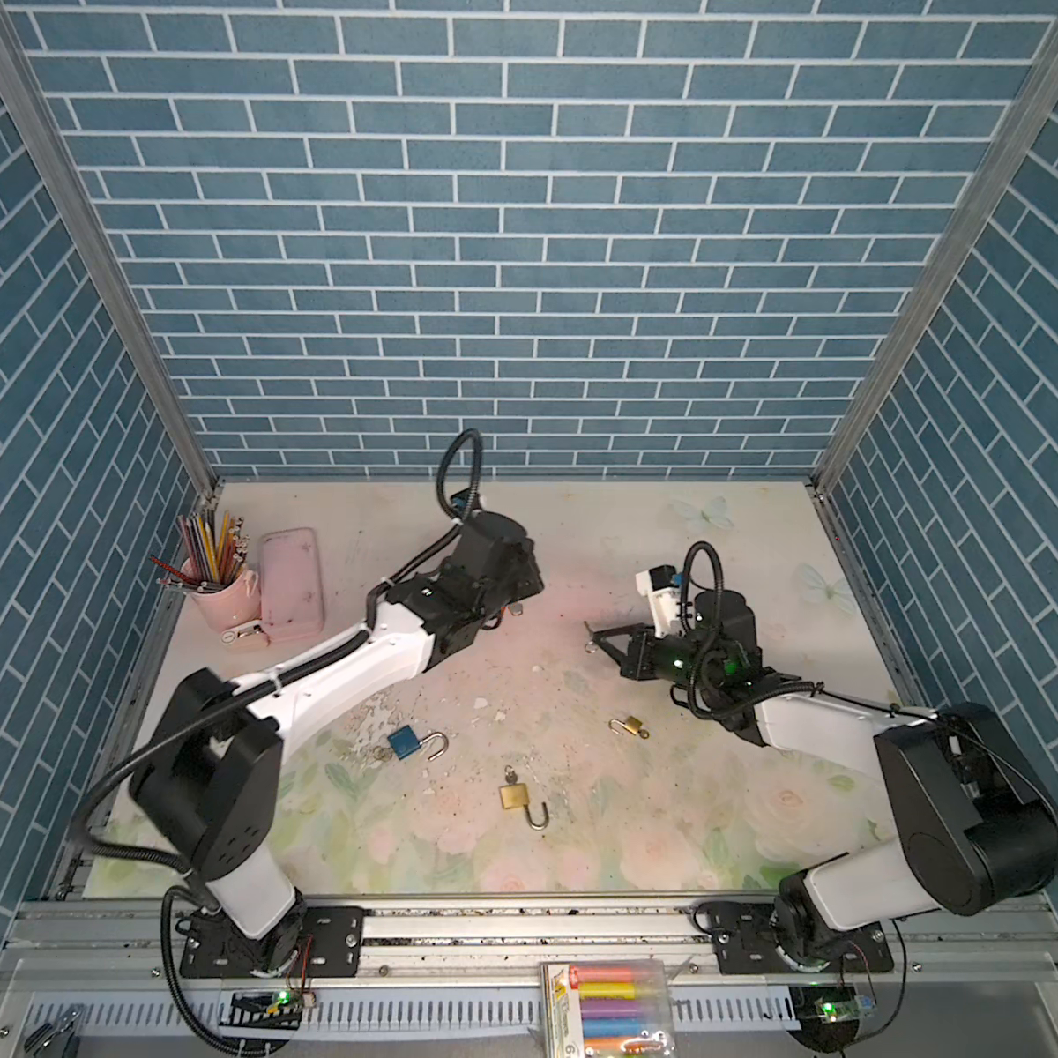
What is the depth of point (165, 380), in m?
1.084
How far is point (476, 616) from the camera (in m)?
0.647
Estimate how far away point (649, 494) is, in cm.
123.7
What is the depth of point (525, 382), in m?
1.107
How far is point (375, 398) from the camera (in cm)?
112.1
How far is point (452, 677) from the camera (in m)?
0.977
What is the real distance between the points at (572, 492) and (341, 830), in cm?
70.0
